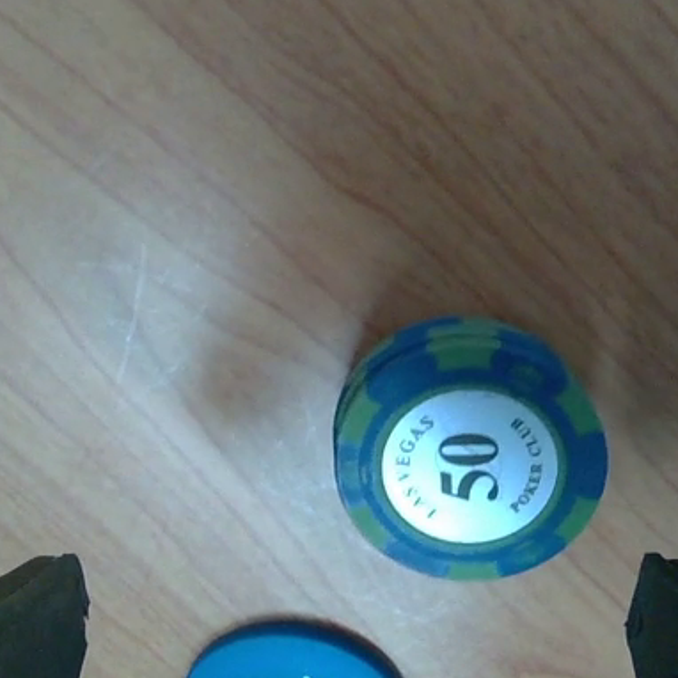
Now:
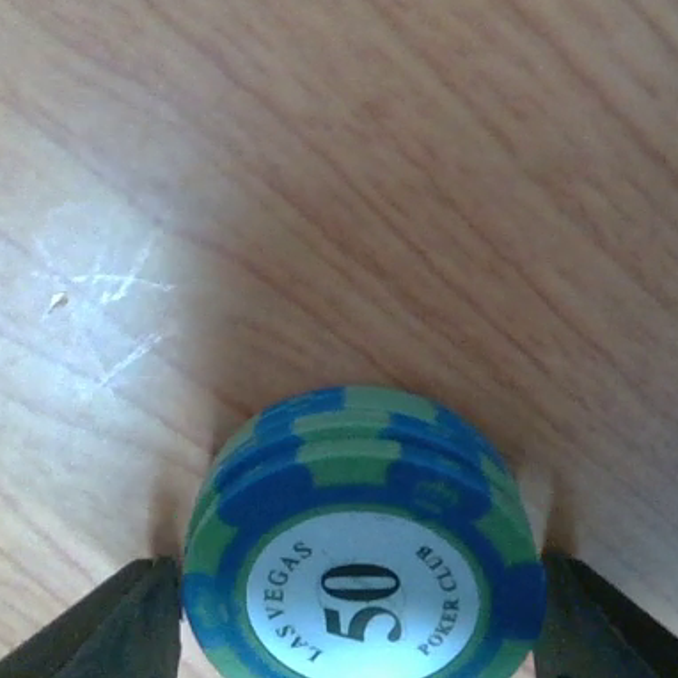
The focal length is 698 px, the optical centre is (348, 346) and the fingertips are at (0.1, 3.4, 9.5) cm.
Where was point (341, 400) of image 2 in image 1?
[458, 321]
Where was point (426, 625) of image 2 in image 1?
[517, 486]
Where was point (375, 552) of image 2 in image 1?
[480, 423]
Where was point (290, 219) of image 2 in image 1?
[431, 187]
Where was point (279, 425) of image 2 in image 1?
[412, 333]
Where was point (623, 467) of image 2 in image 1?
[665, 393]
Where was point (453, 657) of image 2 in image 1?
[537, 514]
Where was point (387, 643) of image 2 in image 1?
[487, 502]
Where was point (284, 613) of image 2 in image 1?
[410, 476]
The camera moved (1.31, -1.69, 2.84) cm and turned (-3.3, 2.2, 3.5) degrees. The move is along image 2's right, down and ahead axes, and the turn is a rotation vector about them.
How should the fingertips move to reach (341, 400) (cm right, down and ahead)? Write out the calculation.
In image 1: (458, 321)
Lens distortion: small
Without the rotation = (458, 321) rotated by (3.3, -2.2, -3.5) degrees = (428, 275)
Parallax in y = 275 - 400 = -125 px
Pixels from centre = 275 - 346 = -71 px
Depth = (focal length * move down - pixels from centre * move ahead) / parallax = (698 * (-1.69) - (-71) * 2.84) / (-125) = (-1179.62 - (-201.64)) / (-125) = -977.98 / (-125) = 7.8 cm
Right of the camera = (x - centre x) * depth / focal length = (341 - 348) * 7.8 / 698 = -0.1 cm
Down from the camera = (y - centre y) * depth / focal length = (400 - 346) * 7.8 / 698 = 0.6 cm
From the fingertips = (right, down, depth) - fingertips = (-0.1, 0.6, 7.8) - (0.1, 3.4, 9.5) = (-0.2, -2.8, -1.7) cm
Would closing now pinch that exact spot? no
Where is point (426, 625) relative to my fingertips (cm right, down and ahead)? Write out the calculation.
In image 1: (517, 486)
Lens distortion: small
Without the rotation = (517, 486) rotated by (3.3, -2.2, -3.5) degrees = (494, 434)
Parallax in y = 434 - 625 = -191 px
Pixels from centre = 434 - 346 = 88 px
Depth = (focal length * move down - pixels from centre * move ahead) / parallax = (698 * (-1.69) - 88 * 2.84) / (-191) = (-1179.62 - 249.92) / (-191) = -1429.54 / (-191) = 7.5 cm
Right of the camera = (x - centre x) * depth / focal length = (426 - 348) * 7.5 / 698 = 0.8 cm
Down from the camera = (y - centre y) * depth / focal length = (625 - 346) * 7.5 / 698 = 3.0 cm
From the fingertips = (right, down, depth) - fingertips = (0.8, 3.0, 7.5) - (0.1, 3.4, 9.5) = (0.7, -0.4, -2.0) cm
Would closing now pinch that exact spot? maybe
